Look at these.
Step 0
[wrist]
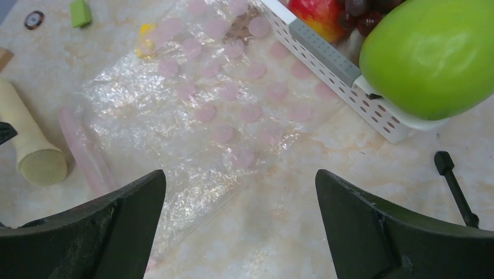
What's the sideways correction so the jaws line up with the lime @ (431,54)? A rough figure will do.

Just about 107 mm to the right.

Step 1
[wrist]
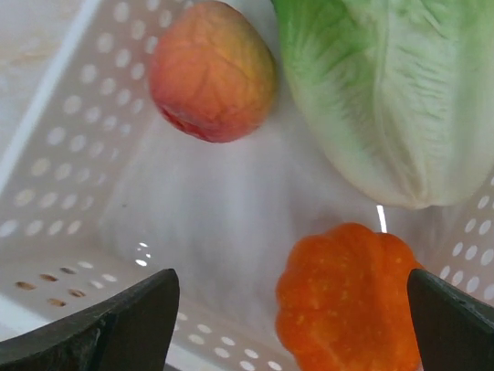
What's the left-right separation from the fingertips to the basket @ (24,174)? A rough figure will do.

For the basket @ (24,174): 108 mm to the left.

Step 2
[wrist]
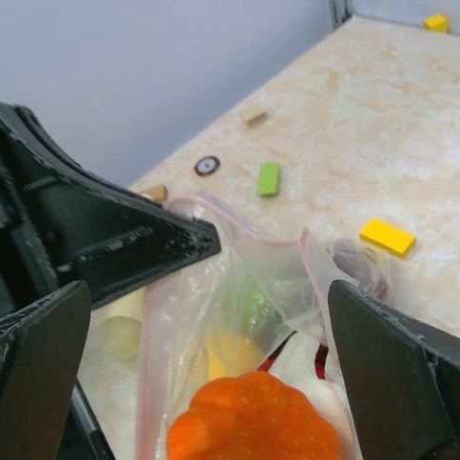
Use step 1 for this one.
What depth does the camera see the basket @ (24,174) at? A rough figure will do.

That's 158 mm.

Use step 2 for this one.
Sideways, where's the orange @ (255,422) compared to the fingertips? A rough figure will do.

It comes to 19 mm to the right.

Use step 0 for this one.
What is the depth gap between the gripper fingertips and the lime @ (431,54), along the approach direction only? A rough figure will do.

47 mm from the fingertips.

